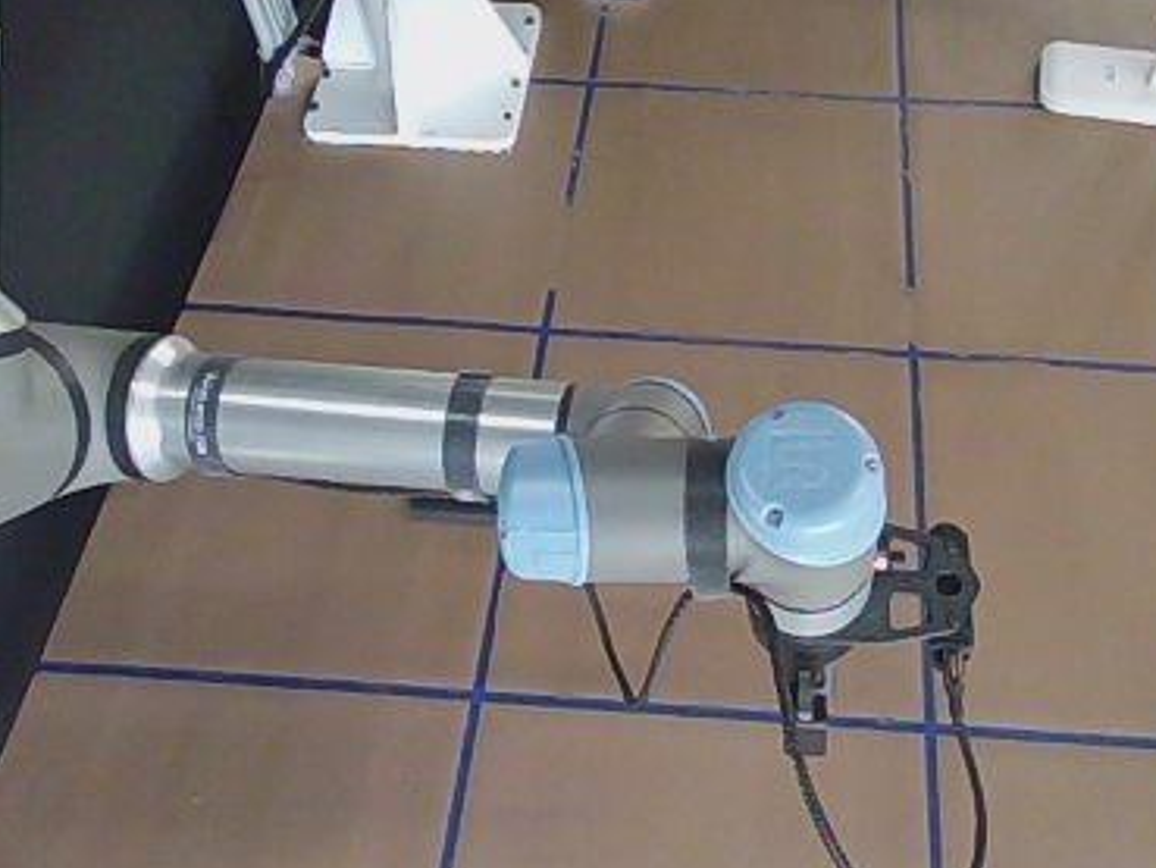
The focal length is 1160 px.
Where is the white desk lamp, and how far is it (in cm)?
(1085, 79), 145.2 cm
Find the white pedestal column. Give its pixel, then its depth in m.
(418, 51), 1.381 m
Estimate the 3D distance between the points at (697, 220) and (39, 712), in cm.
81.8
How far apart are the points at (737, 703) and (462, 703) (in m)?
0.242
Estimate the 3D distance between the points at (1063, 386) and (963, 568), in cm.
59.5
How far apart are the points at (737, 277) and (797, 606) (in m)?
0.721
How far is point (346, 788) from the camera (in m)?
0.978
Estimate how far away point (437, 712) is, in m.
1.016
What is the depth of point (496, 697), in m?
1.026
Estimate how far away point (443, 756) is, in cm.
99.3
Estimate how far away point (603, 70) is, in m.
1.501
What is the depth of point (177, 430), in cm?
71.6
